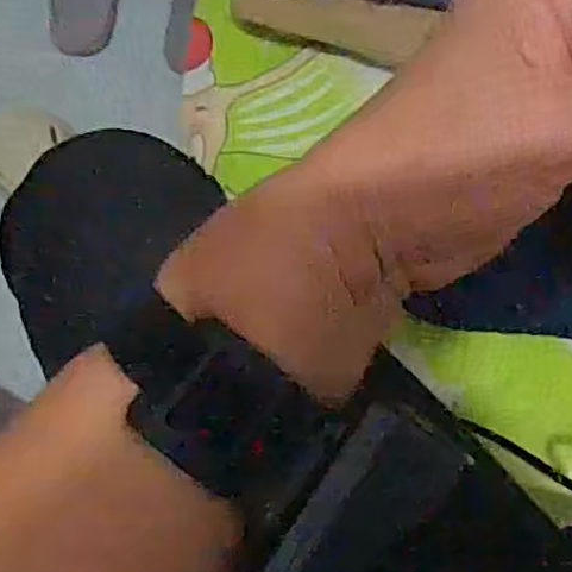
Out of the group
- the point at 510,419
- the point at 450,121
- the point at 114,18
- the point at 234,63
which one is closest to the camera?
the point at 450,121

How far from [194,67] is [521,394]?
30.1 centimetres

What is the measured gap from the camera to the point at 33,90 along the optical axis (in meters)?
1.026

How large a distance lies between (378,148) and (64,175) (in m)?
0.304

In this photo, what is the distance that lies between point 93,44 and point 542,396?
82.6 centimetres

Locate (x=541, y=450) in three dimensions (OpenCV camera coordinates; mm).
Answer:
(146, 94, 459)

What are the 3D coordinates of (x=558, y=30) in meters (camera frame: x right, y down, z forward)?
(0.070, -0.066, 0.200)

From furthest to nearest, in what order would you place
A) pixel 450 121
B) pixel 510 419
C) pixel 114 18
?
pixel 114 18 > pixel 510 419 > pixel 450 121

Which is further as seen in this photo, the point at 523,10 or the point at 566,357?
the point at 566,357

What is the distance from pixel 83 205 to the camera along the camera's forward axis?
465 millimetres

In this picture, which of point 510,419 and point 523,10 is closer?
point 523,10

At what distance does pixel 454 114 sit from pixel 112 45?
38.13 inches

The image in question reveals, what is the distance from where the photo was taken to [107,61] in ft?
3.515

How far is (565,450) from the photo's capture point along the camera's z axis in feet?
1.505

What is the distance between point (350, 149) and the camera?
20.1cm

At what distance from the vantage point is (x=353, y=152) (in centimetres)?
20.1

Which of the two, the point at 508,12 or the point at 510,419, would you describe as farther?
the point at 510,419

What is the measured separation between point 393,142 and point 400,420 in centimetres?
22.7

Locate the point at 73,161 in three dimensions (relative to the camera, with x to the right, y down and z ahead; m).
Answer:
(-0.124, -0.073, 0.464)

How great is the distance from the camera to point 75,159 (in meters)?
0.465

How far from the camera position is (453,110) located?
0.643 feet

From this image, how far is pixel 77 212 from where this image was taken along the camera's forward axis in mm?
464

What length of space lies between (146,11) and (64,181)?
0.719 metres
